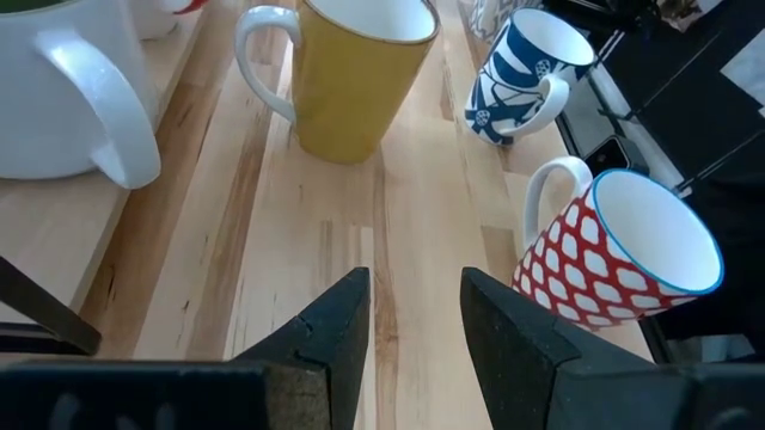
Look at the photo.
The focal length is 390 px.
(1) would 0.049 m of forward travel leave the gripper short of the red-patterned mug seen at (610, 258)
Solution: yes
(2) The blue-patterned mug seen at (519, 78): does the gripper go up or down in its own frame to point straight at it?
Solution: up
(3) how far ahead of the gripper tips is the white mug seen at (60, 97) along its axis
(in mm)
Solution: about 64 mm
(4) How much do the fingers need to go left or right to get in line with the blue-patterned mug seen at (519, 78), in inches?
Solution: right by 4.0 in
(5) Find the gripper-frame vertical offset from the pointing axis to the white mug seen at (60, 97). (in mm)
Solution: up by 49 mm
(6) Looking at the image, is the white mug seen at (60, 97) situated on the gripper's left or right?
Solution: left
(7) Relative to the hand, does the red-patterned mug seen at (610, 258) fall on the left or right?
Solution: right
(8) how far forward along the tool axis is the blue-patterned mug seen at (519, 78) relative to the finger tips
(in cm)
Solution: about 25.2 cm
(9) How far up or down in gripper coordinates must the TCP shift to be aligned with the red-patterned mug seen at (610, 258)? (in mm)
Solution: down by 36 mm
